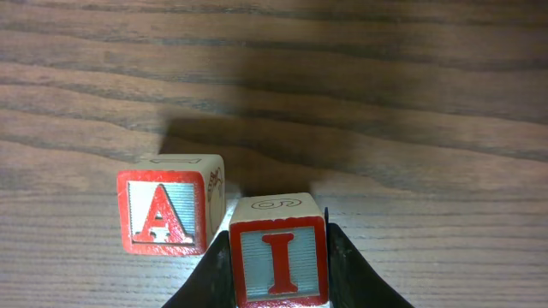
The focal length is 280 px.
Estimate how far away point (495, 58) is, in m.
0.11
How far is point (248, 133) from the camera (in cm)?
11.7
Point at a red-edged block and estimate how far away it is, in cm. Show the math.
Position in the image: (278, 244)
Endpoints: (231, 253), (326, 248)
Span in the image = √((326 − 231)² + (253 − 248)²) = 95 px
Physical span ≈ 2.9 cm
Distance = focal length × physical span ÷ span in the image = 280 × 2.9 ÷ 95 = 8.5 cm
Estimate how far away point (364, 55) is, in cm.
11.0
